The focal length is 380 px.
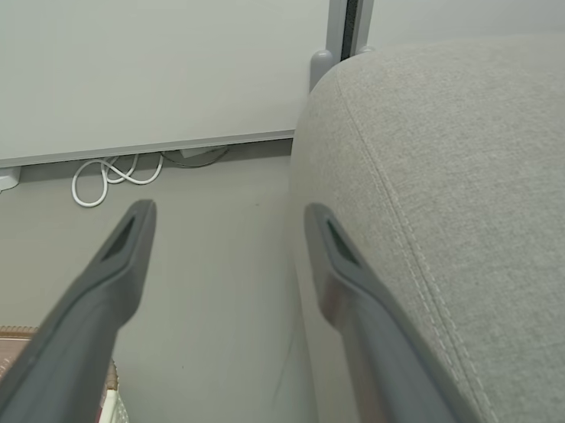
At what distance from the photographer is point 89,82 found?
61.5 centimetres

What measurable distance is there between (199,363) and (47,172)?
58.8cm

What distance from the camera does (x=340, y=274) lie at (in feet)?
0.26

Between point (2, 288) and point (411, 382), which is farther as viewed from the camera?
point (2, 288)

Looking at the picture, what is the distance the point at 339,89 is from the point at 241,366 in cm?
36.9

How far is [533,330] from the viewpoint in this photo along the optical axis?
17.3 cm

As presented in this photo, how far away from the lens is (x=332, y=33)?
64.1cm

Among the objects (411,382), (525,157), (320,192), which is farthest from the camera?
(320,192)

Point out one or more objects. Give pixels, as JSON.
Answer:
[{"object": "coiled white cable", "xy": [112, 177]}]

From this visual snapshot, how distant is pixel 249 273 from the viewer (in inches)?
23.93

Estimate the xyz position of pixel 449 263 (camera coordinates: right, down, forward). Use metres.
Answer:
(0.085, 0.027, 0.206)

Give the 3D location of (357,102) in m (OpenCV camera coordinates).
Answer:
(0.065, -0.097, 0.337)

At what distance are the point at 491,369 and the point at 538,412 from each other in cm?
2.1

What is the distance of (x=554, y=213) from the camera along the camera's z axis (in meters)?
0.21

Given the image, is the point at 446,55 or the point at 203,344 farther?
the point at 203,344

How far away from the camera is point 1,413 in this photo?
0.165 ft

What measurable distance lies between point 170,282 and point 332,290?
552 millimetres

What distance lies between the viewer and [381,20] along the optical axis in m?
0.64
